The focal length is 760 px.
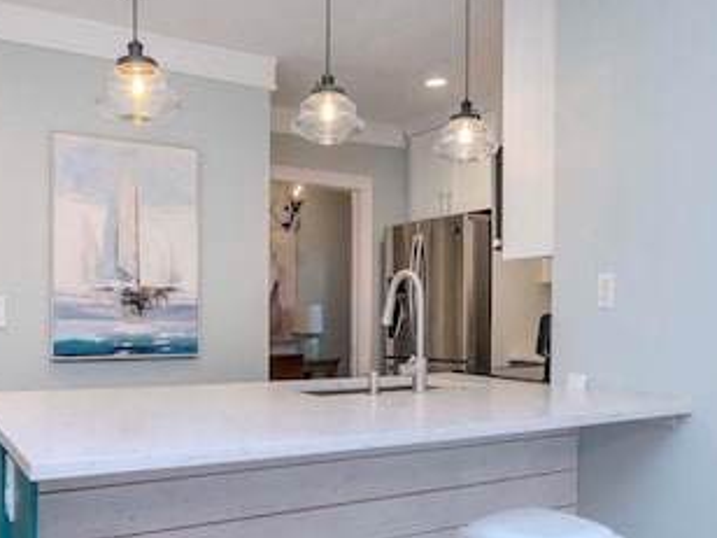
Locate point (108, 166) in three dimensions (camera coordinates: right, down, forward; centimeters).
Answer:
(-115, -46, 354)

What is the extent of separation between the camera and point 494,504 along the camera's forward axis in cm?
227

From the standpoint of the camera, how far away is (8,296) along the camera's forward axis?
329 centimetres

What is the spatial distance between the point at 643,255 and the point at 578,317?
1.06 ft

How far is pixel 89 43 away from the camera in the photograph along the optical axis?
11.5ft

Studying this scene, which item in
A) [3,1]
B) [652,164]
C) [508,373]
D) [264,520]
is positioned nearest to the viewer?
[264,520]

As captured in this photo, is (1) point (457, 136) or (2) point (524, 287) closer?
(1) point (457, 136)

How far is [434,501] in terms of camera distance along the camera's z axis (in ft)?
7.06

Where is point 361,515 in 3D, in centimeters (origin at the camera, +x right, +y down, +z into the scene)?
(1, 68, 202)

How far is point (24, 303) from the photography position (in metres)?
3.33

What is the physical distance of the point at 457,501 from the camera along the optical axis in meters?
2.19

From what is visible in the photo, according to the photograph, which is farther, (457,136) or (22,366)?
(22,366)

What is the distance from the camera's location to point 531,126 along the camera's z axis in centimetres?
289

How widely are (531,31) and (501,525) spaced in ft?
6.07

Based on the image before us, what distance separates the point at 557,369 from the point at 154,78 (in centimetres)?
163

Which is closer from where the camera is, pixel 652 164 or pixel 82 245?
pixel 652 164

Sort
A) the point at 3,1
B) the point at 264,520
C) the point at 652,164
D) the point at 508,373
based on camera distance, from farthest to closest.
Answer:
1. the point at 508,373
2. the point at 3,1
3. the point at 652,164
4. the point at 264,520

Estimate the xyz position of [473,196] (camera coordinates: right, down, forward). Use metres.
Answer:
(0.70, -0.42, 4.73)

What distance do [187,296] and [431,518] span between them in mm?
1952

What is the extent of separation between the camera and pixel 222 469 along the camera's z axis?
181 centimetres

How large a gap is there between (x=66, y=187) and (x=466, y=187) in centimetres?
240

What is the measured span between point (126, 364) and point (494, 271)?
7.16ft

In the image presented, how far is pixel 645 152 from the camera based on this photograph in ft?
7.98
